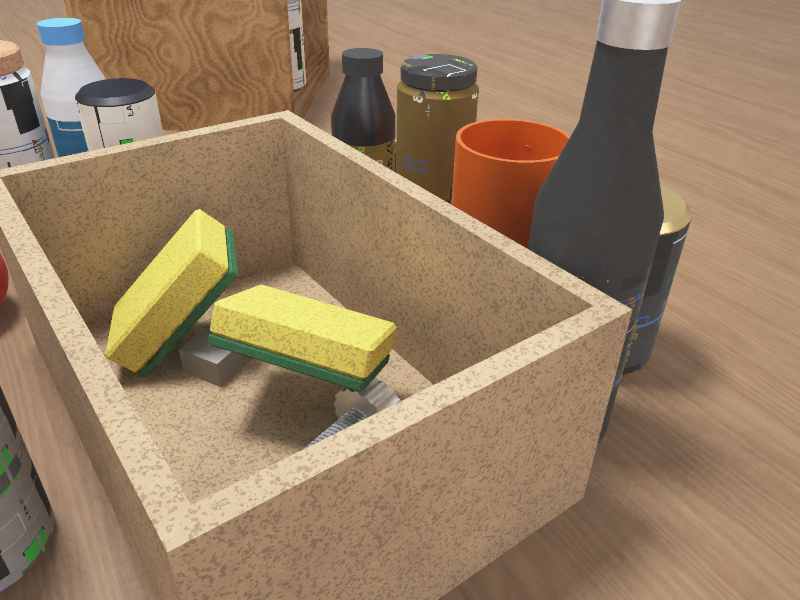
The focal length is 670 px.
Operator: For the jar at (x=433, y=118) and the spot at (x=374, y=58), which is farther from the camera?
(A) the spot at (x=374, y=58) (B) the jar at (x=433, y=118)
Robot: (B)
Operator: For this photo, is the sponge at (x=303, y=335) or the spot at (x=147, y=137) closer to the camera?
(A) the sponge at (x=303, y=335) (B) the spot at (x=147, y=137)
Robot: (A)
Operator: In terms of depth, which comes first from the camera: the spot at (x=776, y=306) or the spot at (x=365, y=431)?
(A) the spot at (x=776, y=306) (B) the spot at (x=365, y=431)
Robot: (B)
